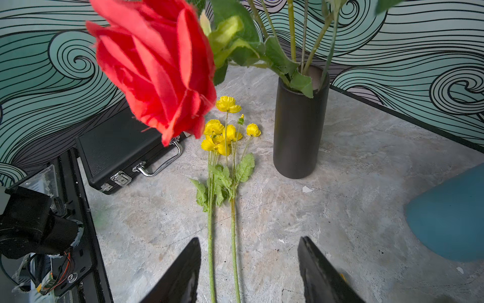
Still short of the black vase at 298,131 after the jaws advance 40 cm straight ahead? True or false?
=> false
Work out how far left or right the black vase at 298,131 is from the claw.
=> 0.085 m to the right
